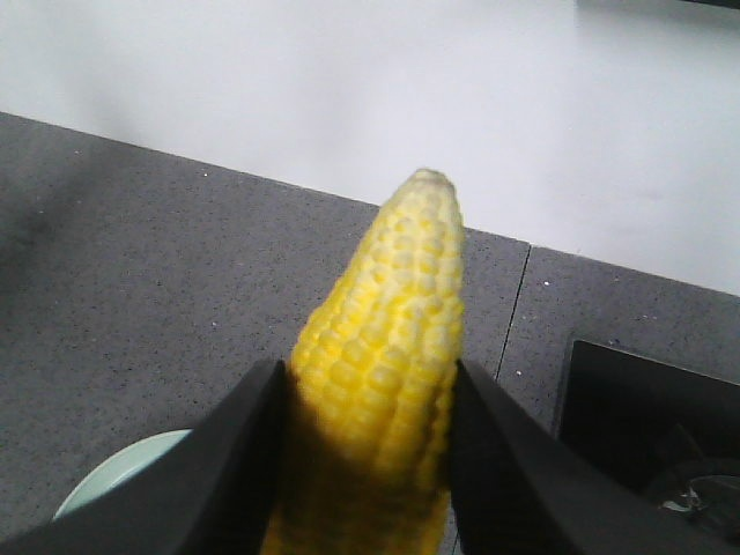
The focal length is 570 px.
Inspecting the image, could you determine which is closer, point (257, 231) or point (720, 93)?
point (720, 93)

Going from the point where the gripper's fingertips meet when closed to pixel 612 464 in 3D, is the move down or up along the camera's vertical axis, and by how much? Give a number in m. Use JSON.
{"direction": "down", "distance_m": 0.139}

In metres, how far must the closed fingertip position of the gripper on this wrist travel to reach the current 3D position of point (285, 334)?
0.454

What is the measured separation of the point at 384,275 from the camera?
110mm

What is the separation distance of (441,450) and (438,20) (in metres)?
0.425

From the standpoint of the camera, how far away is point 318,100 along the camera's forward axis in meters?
0.575

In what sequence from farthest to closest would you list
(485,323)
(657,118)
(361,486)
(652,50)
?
(485,323)
(657,118)
(652,50)
(361,486)

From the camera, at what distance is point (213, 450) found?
8.0 centimetres

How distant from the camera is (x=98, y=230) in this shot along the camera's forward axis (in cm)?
65.8

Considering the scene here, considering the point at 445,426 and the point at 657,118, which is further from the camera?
the point at 657,118

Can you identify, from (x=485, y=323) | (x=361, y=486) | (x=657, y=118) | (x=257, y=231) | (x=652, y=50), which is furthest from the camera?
(x=257, y=231)

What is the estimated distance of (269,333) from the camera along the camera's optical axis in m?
0.565

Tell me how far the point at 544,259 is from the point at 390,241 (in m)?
0.533

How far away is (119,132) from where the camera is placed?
73.8 centimetres

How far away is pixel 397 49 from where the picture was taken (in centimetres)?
49.8

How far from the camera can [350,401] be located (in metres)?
0.104

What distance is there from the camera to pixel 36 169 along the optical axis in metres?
0.727

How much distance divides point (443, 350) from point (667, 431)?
418 mm

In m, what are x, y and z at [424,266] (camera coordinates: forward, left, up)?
(0.111, -0.010, -0.001)

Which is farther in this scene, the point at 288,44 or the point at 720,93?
the point at 288,44

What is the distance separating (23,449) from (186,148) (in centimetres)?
38.2

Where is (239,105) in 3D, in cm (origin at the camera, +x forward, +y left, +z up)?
(62.2, 14.4, 16.9)

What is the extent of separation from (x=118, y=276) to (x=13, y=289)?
0.110 metres

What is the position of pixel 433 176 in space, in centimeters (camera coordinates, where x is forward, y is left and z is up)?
(12.3, -1.3, 1.8)

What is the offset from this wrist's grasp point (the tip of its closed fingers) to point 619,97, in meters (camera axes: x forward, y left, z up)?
(0.339, -0.198, 0.161)

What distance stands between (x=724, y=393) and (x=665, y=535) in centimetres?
54.0

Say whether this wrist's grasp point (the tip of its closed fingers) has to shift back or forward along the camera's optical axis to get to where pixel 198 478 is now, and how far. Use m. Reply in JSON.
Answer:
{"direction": "back", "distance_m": 0.047}
